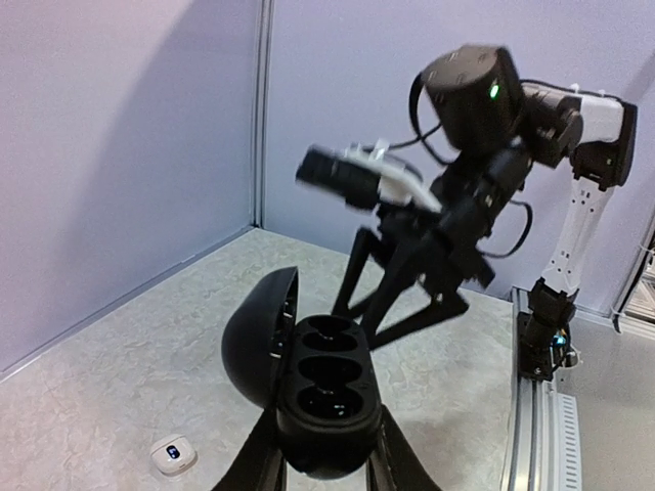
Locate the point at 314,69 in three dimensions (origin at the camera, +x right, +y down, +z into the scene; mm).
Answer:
(-24, -426, 797)

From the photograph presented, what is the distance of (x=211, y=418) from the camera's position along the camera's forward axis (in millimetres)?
409

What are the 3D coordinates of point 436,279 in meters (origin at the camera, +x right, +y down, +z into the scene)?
(0.071, 0.025, 0.212)

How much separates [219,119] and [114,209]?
1.116ft

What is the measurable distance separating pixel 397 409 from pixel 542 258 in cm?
53.2

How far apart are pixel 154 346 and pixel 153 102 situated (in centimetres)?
45.4

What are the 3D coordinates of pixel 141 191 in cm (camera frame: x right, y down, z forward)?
(-36.5, -9.7, 62.9)

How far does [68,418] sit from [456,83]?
1.918ft

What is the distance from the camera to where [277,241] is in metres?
0.90

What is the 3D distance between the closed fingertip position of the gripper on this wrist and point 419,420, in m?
0.41

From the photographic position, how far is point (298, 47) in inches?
31.18

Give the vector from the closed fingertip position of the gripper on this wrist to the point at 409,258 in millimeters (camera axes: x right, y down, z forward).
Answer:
(51, -42, 114)

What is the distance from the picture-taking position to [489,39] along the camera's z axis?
59.6 cm

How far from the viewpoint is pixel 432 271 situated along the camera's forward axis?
210 millimetres

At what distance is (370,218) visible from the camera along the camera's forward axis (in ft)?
2.87

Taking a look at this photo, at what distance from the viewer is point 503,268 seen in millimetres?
771

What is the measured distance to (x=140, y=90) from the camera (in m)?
0.55

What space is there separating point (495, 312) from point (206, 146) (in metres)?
0.75

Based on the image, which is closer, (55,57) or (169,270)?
(55,57)

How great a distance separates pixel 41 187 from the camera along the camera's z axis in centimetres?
42.6

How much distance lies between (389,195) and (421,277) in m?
0.06

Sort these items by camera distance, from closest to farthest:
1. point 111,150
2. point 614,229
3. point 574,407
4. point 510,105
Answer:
point 510,105, point 574,407, point 111,150, point 614,229

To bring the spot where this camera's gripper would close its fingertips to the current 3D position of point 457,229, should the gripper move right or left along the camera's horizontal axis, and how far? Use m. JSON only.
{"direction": "right", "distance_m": 0.082}

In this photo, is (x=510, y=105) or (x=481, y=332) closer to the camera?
(x=510, y=105)

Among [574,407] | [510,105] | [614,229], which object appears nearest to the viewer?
[510,105]

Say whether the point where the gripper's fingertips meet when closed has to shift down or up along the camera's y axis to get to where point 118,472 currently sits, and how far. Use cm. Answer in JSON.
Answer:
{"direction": "down", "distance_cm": 22.9}
